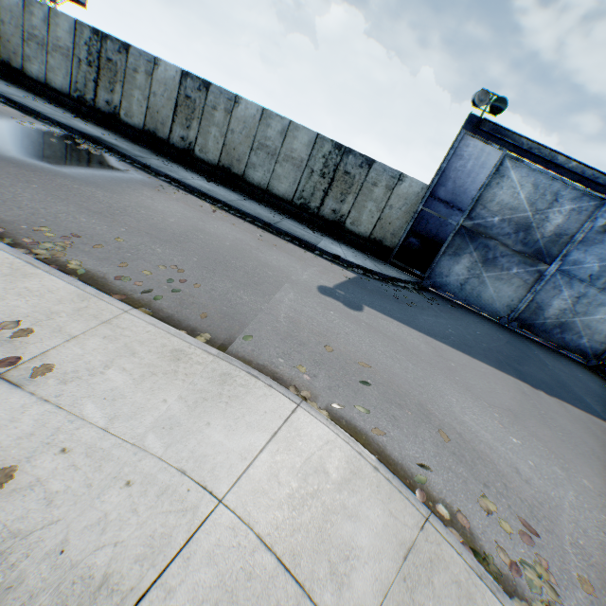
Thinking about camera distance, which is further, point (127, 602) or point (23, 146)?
point (23, 146)

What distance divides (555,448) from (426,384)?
253cm

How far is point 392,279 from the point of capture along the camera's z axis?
11453 millimetres

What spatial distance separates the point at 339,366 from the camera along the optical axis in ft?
15.8

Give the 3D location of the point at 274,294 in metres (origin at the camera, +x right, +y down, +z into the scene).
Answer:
(-0.59, -0.18, 6.18)

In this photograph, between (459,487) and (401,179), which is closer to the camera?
(459,487)

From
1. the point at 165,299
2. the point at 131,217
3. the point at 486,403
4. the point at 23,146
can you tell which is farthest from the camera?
the point at 23,146

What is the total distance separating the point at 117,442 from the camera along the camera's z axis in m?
2.27

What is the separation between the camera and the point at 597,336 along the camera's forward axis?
41.2 feet

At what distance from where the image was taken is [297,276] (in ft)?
25.3

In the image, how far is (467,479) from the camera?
3.78m

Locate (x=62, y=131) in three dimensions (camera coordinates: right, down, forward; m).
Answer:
(-8.49, -6.06, 10.68)

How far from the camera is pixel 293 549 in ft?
7.00

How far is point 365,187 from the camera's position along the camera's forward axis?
489 inches

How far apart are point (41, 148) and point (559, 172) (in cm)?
1641

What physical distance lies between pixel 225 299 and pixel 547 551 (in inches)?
205

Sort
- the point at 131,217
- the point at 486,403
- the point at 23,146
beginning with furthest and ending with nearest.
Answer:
the point at 23,146 → the point at 131,217 → the point at 486,403

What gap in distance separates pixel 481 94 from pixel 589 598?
13.4 m

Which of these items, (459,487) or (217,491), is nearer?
(217,491)

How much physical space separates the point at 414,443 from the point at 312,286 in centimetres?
437

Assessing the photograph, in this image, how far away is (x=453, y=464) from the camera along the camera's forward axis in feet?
12.9

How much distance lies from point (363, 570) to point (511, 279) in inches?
528

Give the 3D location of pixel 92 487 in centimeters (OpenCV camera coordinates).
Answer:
(-137, 120, 197)
